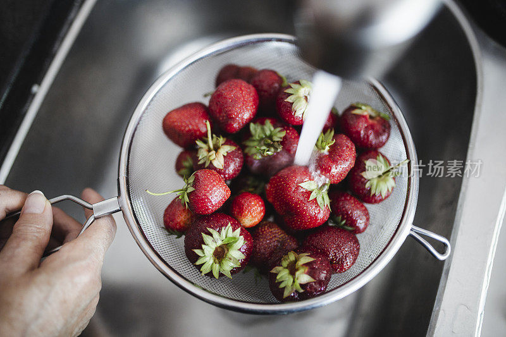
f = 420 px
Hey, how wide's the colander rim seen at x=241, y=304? approx. 17.4 cm
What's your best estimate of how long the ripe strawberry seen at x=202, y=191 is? approx. 4.7 cm
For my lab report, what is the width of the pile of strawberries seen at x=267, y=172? approx. 13.7 cm
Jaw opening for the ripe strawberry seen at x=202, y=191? approx. 2.5 cm
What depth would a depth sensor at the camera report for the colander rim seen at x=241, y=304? approx. 23.4 cm
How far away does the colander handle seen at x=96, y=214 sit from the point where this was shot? approx. 24.1 cm
